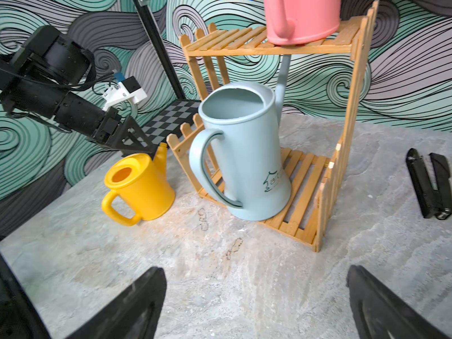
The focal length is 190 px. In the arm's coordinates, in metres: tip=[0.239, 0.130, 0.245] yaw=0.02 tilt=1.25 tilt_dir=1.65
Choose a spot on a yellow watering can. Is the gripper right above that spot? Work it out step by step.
Yellow watering can: at (140, 187)
Where the gripper would land: (286, 337)
Gap right in the image ~ -0.272 m
Gap up in the image ~ 0.219 m
Image right, in the arm's axes = (cos(yaw), sin(yaw)) = (cos(0.02), sin(0.02)) = (1.000, 0.020)
Image up, in the arm's axes = (-sin(yaw), cos(yaw)) = (-0.020, 1.000)
Move = gap right * image right + gap up * image up = -0.272 * (1.000, 0.020) + 0.219 * (-0.020, 1.000) = (-0.276, 0.214) m
Target = tip + move = (0.239, 0.130) + (-0.276, 0.214) = (-0.037, 0.344) m
Distance to move = sqrt((-0.276)**2 + 0.214**2) = 0.349 m
Lined up (within 0.02 m)? 0.349 >= 0.02, so no
